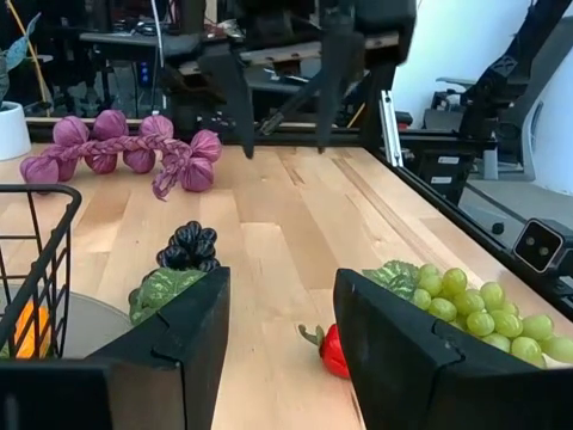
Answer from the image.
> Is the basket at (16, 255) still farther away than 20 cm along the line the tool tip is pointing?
yes
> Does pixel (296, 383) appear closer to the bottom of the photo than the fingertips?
yes
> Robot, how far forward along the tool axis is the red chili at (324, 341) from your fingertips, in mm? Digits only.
150
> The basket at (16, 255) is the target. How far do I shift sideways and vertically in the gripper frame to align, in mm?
262 to the left; 121 down
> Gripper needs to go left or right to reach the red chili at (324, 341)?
right
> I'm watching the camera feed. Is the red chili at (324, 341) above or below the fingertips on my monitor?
below
